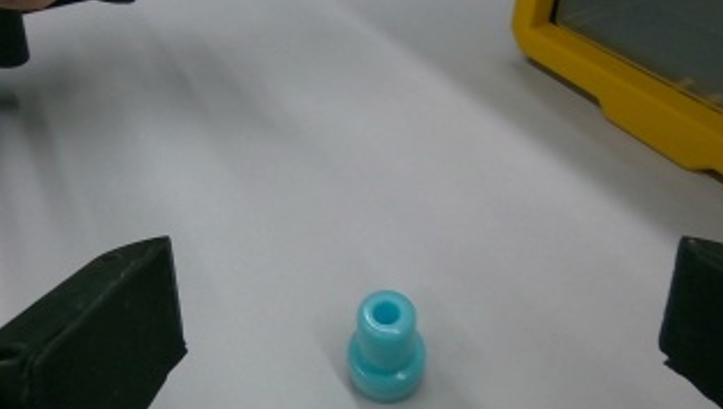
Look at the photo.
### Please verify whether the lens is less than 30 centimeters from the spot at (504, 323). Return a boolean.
true

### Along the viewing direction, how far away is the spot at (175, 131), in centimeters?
26.7 centimeters.

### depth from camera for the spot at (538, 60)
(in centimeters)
About 28.2 centimeters.

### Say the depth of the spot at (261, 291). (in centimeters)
I'd say 19.4 centimeters.

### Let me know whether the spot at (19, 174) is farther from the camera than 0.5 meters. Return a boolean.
false

